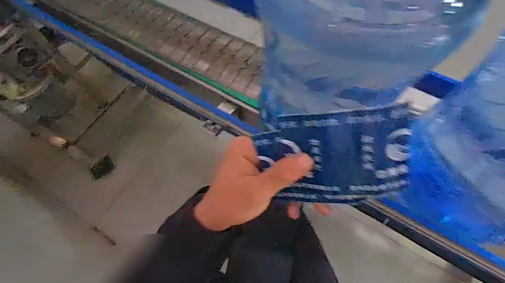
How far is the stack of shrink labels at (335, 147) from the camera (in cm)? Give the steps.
Opposite edges: (251, 137), (414, 118)
Real size ≈ 13.1 cm
Size in pixels = √((414 - 251)² + (137 - 118)²) = 164 px
Focal length ≈ 270 px
Depth = focal length · real size / size in pixels = 270 · 13.1 / 164 = 21.6 cm
